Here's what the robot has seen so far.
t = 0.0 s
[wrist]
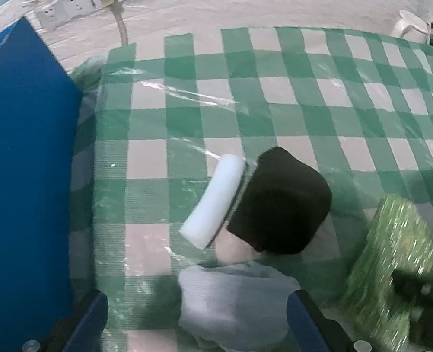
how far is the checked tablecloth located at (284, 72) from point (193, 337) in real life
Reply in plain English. Around 9.5 in, point to point.
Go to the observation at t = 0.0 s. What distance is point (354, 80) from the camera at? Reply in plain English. That's 9.7 in.
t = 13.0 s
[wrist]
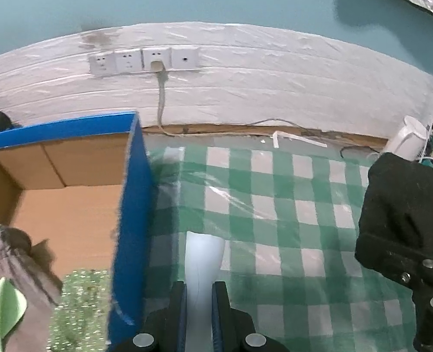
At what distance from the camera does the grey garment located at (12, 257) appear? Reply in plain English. 7.8 in from the camera.
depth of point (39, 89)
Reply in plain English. About 29.3 in from the camera.
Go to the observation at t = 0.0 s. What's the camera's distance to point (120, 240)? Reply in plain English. It's about 6.4 in away.
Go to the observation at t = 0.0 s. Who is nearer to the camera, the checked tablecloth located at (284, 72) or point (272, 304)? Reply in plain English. The closer one is point (272, 304).
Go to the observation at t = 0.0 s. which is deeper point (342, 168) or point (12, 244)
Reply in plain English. Point (342, 168) is deeper.
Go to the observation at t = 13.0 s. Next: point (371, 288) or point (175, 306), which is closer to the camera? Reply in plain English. Point (175, 306) is nearer the lens.
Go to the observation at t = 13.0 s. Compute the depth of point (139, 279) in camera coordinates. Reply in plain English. It's roughly 8.8 in from the lens.
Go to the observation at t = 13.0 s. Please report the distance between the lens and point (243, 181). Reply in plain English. 13.3 in, roughly.
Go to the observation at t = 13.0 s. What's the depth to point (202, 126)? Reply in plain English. Around 37.5 in.
